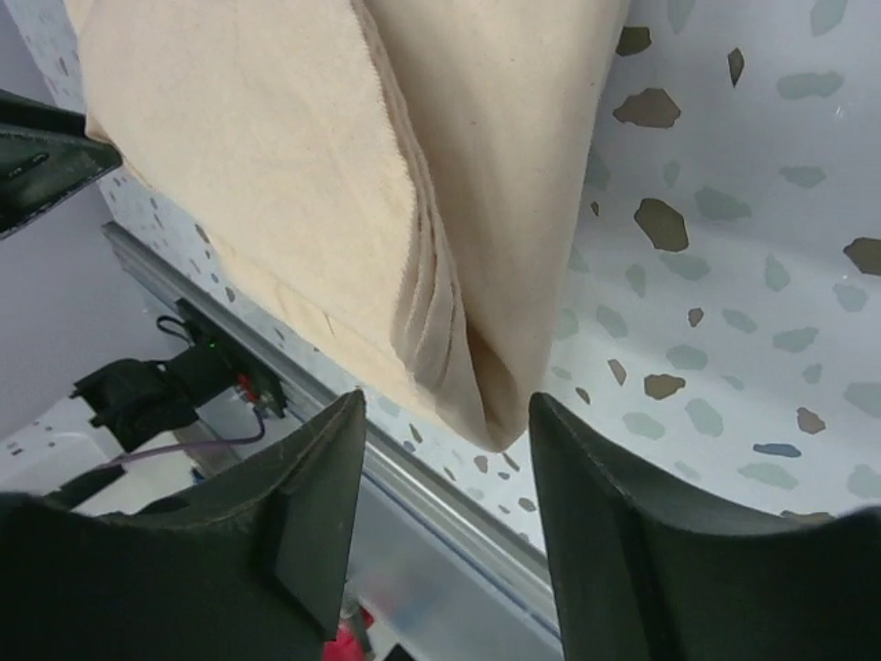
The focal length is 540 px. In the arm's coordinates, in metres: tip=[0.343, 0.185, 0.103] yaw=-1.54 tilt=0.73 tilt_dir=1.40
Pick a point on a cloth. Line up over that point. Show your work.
Cloth: at (375, 157)
Spot straight below the gripper: (508, 351)
Offset right in the picture ~ -0.053 m
Offset up in the picture ~ 0.046 m
Picture right, in the arm's axes = (cos(yaw), sin(yaw)) = (cos(-1.54), sin(-1.54)) = (0.031, -1.000)
Picture up, in the arm's axes = (-sin(yaw), cos(yaw)) = (1.000, 0.031)
Move = offset right * picture right + offset up * picture up = -0.053 * (0.031, -1.000) + 0.046 * (1.000, 0.031) = (0.044, 0.054) m
Target = tip + move = (0.343, 0.185) + (0.044, 0.054) = (0.387, 0.239) m
Distance to move = sqrt(0.044**2 + 0.054**2) = 0.070 m
Lined up to begin with (within 0.02 m)? 0.070 >= 0.02, so no
